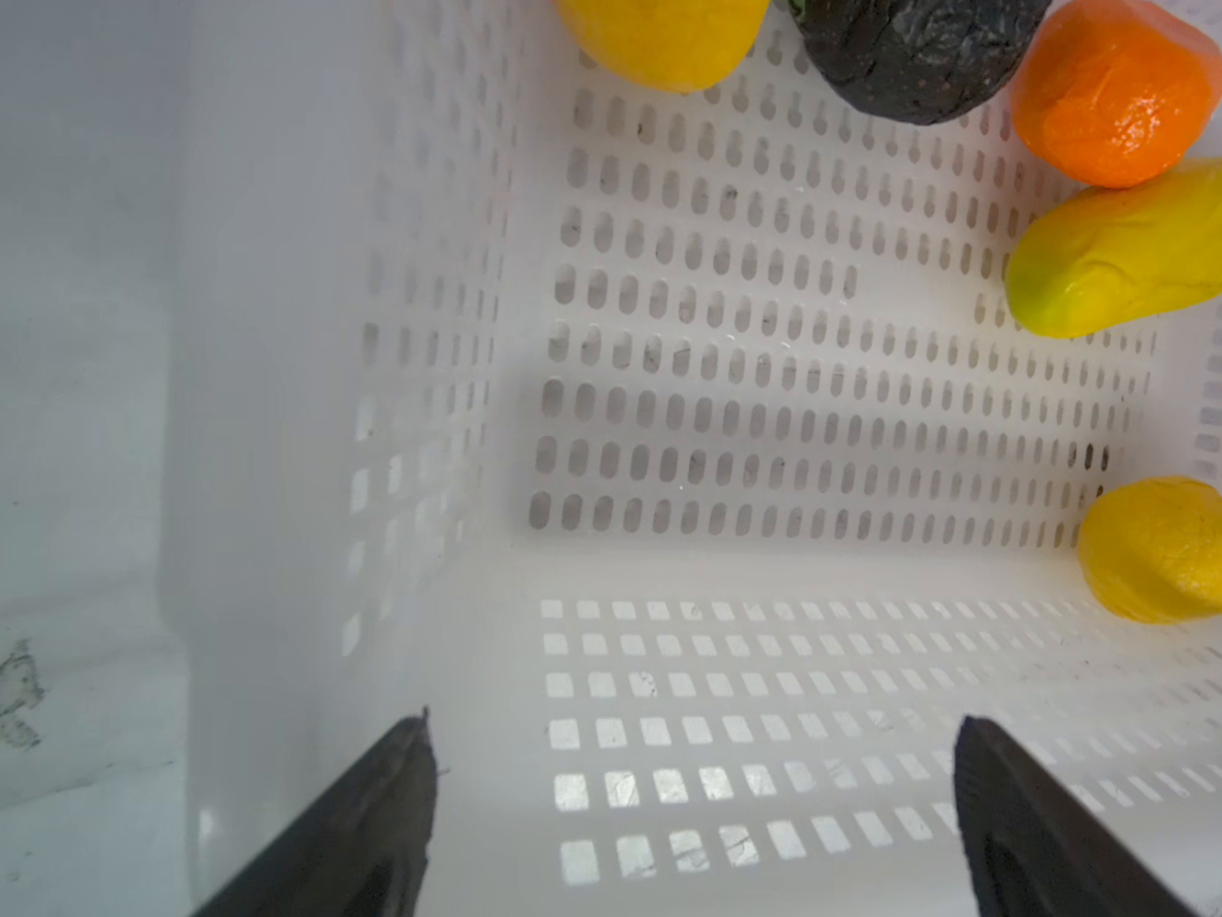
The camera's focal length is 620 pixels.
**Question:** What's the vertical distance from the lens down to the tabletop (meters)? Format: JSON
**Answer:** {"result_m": 0.194}

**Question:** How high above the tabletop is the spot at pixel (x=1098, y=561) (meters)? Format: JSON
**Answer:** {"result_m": 0.022}

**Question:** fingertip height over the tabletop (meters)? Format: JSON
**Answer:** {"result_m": 0.110}

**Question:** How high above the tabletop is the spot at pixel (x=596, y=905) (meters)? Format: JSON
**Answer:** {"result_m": 0.098}

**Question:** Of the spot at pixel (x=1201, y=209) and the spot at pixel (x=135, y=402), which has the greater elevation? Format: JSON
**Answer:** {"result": "spot at pixel (x=1201, y=209)"}

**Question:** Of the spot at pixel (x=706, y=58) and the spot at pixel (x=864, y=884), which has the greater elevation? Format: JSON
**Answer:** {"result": "spot at pixel (x=864, y=884)"}

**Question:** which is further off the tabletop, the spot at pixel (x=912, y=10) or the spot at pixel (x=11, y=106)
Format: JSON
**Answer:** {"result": "spot at pixel (x=912, y=10)"}

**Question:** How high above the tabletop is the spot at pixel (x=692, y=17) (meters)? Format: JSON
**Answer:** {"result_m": 0.046}

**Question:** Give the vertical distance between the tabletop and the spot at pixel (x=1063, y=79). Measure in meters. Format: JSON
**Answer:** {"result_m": 0.034}

